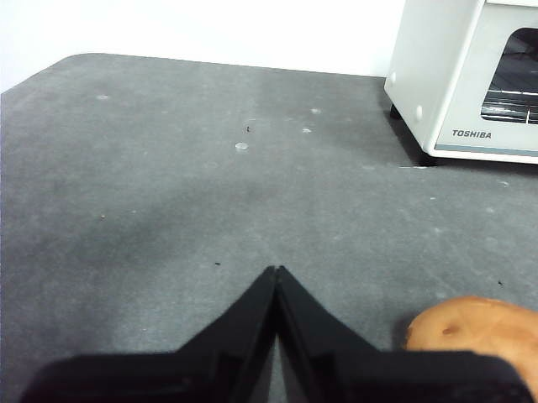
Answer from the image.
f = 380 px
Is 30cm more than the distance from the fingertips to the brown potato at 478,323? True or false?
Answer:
True
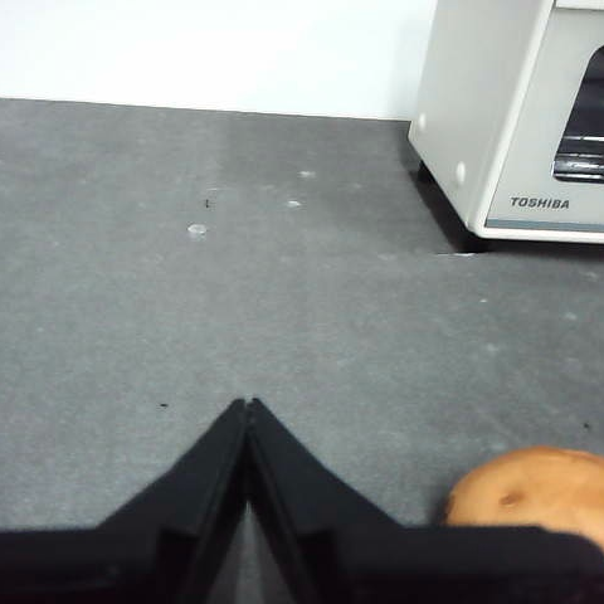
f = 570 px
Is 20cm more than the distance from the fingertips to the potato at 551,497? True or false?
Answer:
True
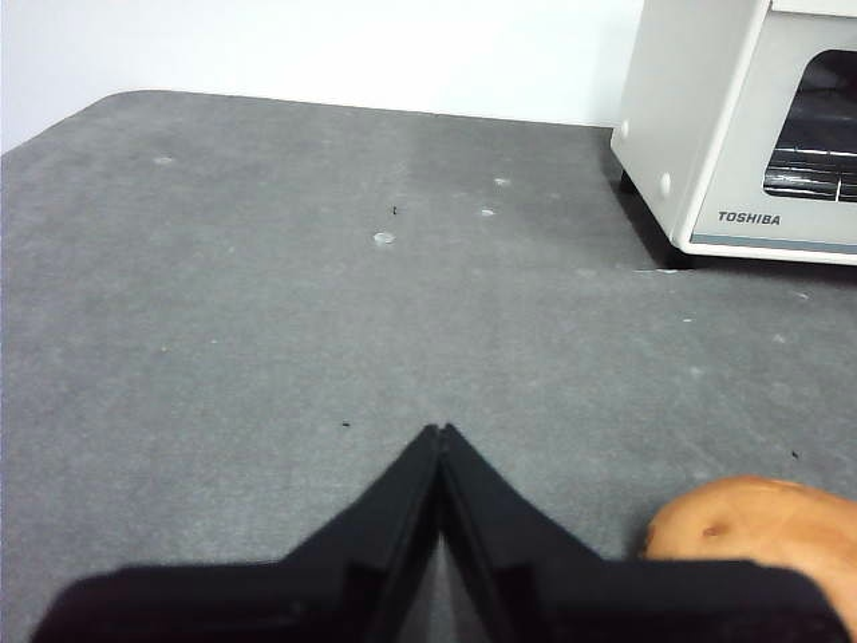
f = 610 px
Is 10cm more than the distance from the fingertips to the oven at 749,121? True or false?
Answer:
False
